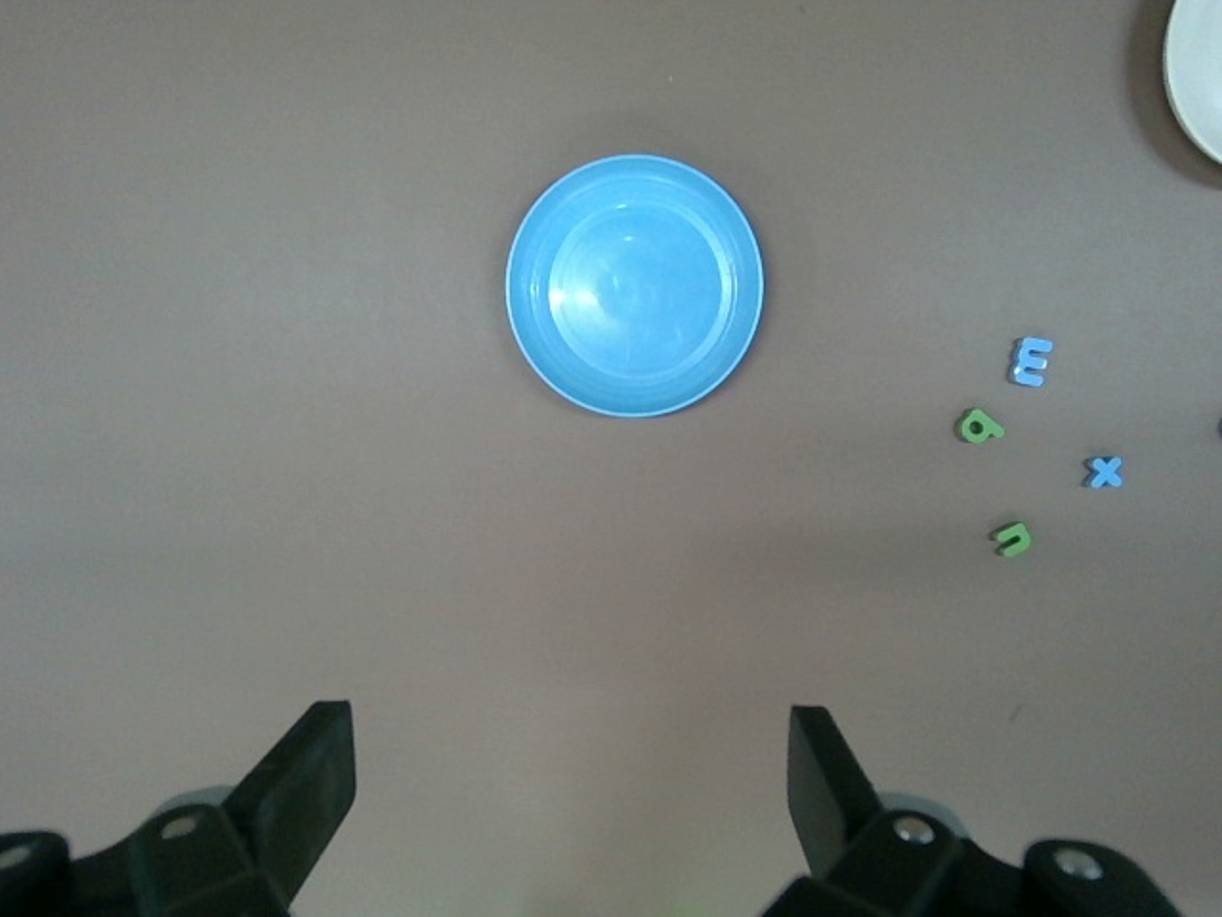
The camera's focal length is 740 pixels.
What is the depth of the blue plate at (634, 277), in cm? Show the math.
Actual size: about 19.8 cm
Edges: (634, 155), (634, 415)
Size in the image = 415 - 155 = 260 px
Depth = focal length * actual size / size in the image = 740 * 19.8 / 260 = 56.4 cm
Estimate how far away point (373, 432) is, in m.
0.623
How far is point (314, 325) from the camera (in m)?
0.613
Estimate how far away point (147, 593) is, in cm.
65.3
